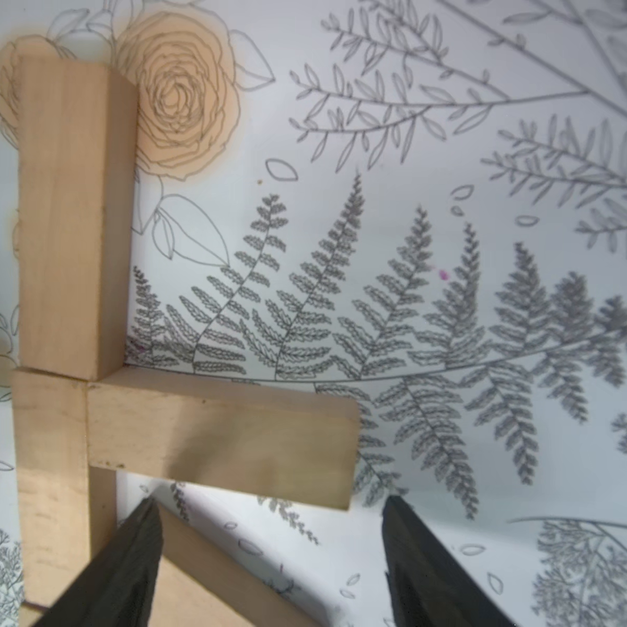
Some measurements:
For the marked tan block at pixel <79, 101>, what's the left/right correction for the gripper, in inches? left: 1.9 inches
How far does the marked tan block at pixel <79, 101> lie from the point of view of this shot, in inches? around 3.4 inches
